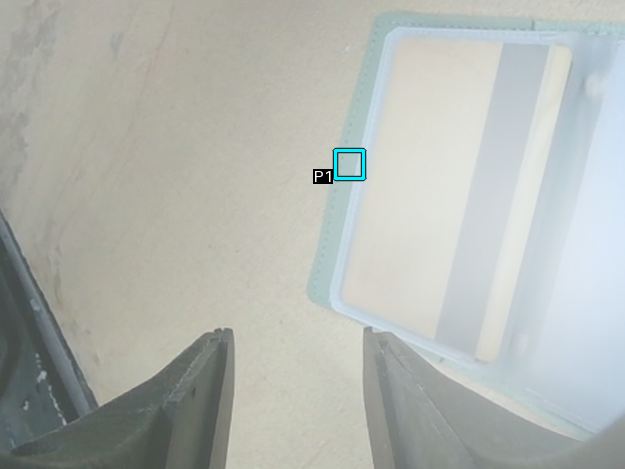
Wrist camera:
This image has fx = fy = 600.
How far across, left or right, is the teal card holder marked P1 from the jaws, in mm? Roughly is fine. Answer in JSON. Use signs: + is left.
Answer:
{"left_mm": -19}
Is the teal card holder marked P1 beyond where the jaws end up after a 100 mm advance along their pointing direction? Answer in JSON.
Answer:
{"estimate": false}
